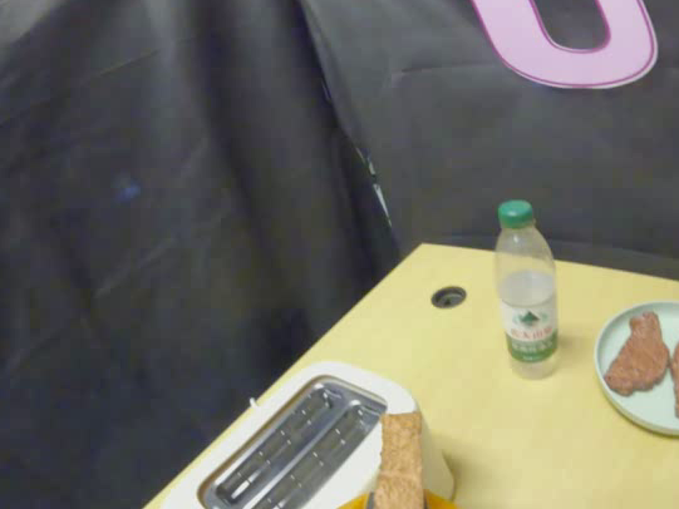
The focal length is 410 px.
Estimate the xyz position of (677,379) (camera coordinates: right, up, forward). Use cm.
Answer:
(35.6, -13.4, 30.8)

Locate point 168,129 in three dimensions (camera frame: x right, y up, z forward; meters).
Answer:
(-0.297, 0.259, 0.642)

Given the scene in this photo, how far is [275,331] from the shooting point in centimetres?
78.2

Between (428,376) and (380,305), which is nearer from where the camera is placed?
(428,376)

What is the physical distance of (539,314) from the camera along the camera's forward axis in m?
0.37

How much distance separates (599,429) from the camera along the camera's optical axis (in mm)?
320

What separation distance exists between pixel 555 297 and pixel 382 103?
533 millimetres

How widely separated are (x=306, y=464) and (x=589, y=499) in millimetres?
266

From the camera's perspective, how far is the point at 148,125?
0.62 metres

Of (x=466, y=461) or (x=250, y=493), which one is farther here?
(x=466, y=461)

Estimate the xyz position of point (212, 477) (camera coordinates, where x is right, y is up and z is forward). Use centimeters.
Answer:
(-9.9, -17.5, 24.5)

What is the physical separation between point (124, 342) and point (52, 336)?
0.451ft

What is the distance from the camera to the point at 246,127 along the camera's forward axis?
0.73 metres

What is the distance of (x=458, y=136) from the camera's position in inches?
26.38

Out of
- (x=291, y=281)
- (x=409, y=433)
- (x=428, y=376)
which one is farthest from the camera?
(x=291, y=281)

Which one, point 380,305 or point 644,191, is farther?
point 380,305

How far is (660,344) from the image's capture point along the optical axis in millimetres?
357

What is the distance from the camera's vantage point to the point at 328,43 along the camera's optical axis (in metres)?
0.72

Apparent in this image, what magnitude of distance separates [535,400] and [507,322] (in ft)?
0.36

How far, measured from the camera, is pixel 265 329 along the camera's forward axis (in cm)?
77.1

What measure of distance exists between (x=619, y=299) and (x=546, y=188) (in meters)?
0.24

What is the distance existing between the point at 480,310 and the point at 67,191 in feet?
2.27

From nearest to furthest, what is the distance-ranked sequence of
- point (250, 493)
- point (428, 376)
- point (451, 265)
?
point (250, 493), point (428, 376), point (451, 265)
